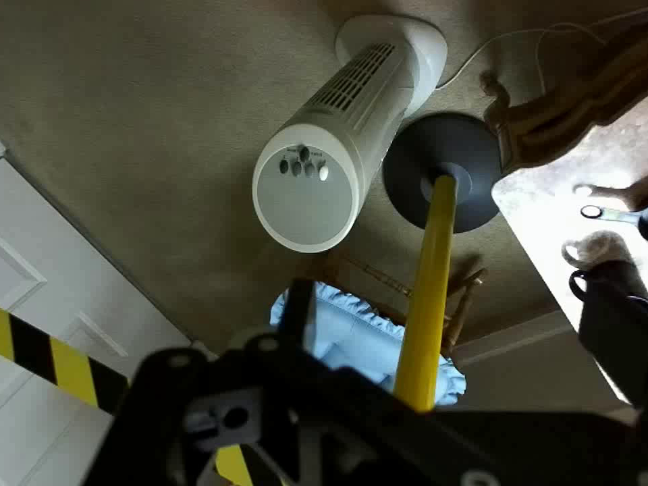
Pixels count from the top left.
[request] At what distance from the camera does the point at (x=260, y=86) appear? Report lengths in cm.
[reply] 133.2 centimetres
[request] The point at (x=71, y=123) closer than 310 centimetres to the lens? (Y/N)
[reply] Y
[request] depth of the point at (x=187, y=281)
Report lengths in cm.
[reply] 181.6 centimetres
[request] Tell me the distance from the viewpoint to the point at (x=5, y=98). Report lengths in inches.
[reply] 61.4 inches
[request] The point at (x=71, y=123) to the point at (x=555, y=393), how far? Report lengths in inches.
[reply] 66.3 inches
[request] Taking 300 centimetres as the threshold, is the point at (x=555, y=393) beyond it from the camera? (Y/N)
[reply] N
